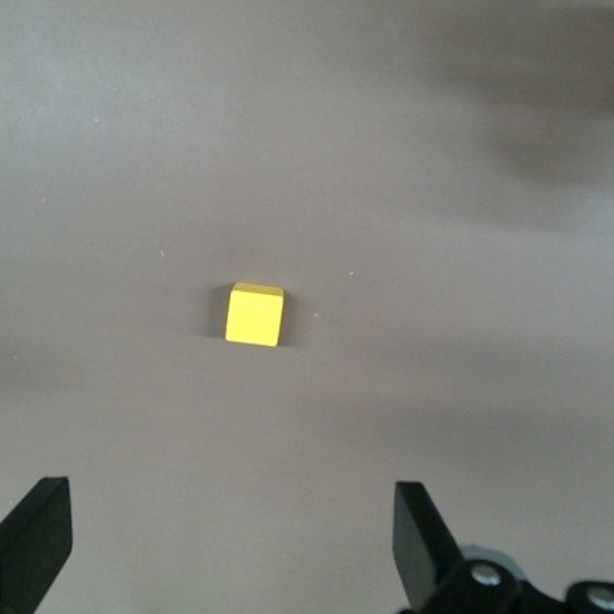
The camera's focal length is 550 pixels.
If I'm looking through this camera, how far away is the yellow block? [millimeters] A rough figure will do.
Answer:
510 mm
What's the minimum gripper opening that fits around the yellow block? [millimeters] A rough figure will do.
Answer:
50 mm
